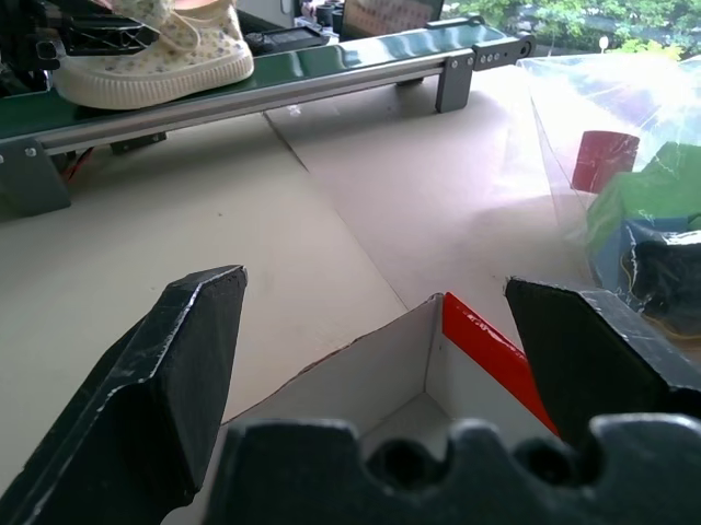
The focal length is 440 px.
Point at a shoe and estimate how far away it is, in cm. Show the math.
Position in the image: (200, 54)
Opposite edges: (53, 83), (240, 31)
Apparent span = √((240 − 53)² + (83 − 31)²) = 194 px
True span ≈ 16.9 cm
Depth = focal length × true span ÷ apparent span = 440 × 16.9 ÷ 194 = 38.3 cm
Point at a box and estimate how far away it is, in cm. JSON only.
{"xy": [434, 369], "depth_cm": 22.4}
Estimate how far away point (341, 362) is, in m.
0.18
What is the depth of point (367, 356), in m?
0.19
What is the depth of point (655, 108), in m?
0.30
